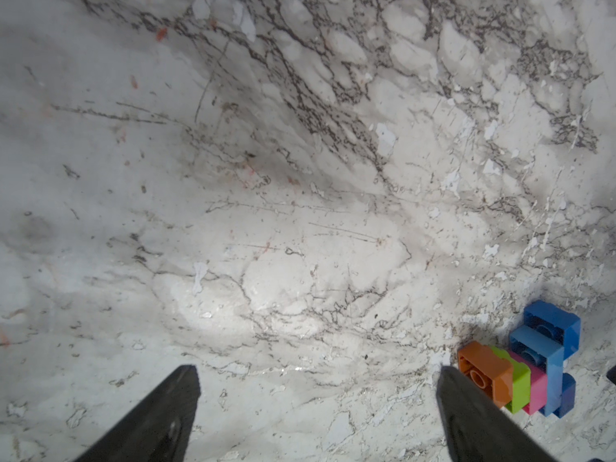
- By how much should the gripper move forward to bring its tips level with the orange lego brick at pixel <490, 371>? Give it in centimetres. Answer in a sentence.
- Projected onto the approach axis, the distance from the fingertips to the orange lego brick at pixel <490, 371> comes to 6.9 centimeters.
- How far sideways, vertically and forward or back is the lime green brick at pixel <520, 398> from the tool tip? Give it in centimetres. Answer in a sentence.
- Reaching the lime green brick at pixel <520, 398> means the fingers travel 15.2 centimeters to the right, 11.2 centimeters down and 6.3 centimeters forward.
- How far left or right should I steer the arm to line up with the orange lego brick at pixel <490, 371>? Give it in centimetres. Answer in a sentence.
- With respect to the gripper tips, the lateral displacement of the orange lego brick at pixel <490, 371> is 12.8 centimeters to the right.
